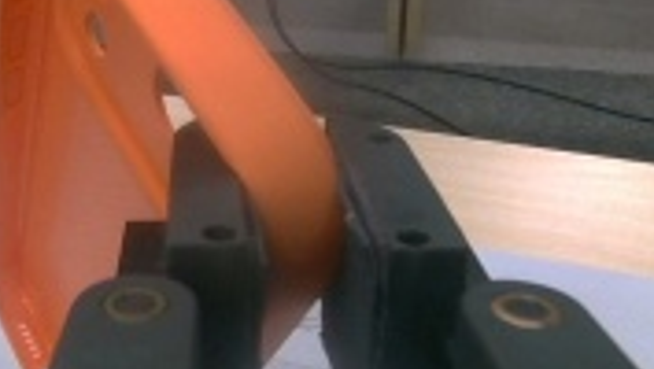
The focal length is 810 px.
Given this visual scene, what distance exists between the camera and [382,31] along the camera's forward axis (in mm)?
1741

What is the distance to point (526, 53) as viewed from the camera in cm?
175.4

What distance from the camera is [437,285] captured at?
0.255 ft

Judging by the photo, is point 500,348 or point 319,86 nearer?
point 500,348

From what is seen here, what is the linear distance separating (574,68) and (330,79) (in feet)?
1.625

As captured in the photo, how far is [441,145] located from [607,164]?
0.288ft

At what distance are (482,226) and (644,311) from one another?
0.296 feet

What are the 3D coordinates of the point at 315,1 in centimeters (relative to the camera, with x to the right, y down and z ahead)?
(-2.9, -40.6, 177.1)

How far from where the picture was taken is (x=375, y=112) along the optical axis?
1616mm

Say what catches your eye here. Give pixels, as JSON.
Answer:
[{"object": "case", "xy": [112, 79]}]

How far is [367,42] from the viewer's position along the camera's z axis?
1.744 m

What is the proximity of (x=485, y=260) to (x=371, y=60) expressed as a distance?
54.59 inches

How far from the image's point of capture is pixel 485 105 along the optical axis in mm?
1634

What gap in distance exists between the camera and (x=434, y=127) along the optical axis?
158.6 cm

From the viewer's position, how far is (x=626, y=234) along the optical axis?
0.426 metres

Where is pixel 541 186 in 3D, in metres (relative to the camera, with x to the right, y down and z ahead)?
(0.112, 0.000, 0.450)
